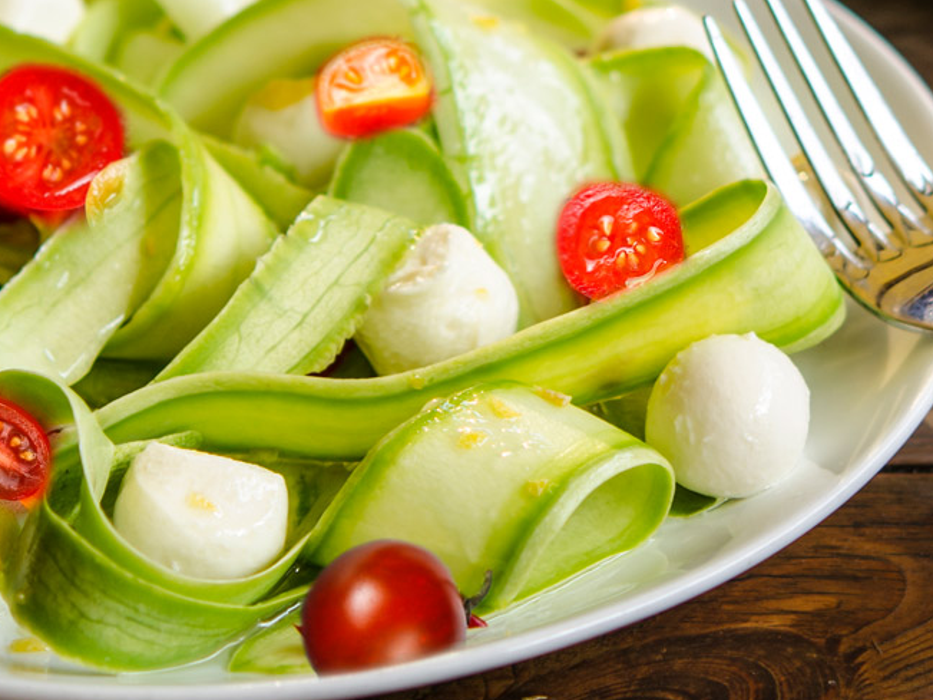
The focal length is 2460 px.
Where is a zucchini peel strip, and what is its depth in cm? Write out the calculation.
Position in the image: (549, 355)
Edges: (118, 439), (820, 264)
Size in pixels = sqrt((820 - 118)**2 + (439 - 264)**2) = 723 px
Real size ~ 11.4 cm
Depth = focal length * real size / size in pixels = 2460 * 11.4 / 723 = 38.8 cm
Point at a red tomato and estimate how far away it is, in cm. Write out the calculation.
Position in the image: (380, 608)
Edges: (300, 630), (455, 587)
Size in pixels = sqrt((455 - 300)**2 + (630 - 587)**2) = 161 px
Real size ~ 2.2 cm
Depth = focal length * real size / size in pixels = 2460 * 2.2 / 161 = 33.6 cm
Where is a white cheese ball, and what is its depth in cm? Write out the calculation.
Position in the image: (204, 512)
Edges: (122, 492), (283, 531)
Size in pixels = sqrt((283 - 122)**2 + (531 - 492)**2) = 166 px
Real size ~ 2.4 cm
Depth = focal length * real size / size in pixels = 2460 * 2.4 / 166 = 35.6 cm
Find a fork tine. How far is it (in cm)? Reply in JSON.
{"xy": [844, 124], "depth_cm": 42.8}
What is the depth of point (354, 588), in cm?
33.9
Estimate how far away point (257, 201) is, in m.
0.422
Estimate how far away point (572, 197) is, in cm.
41.3
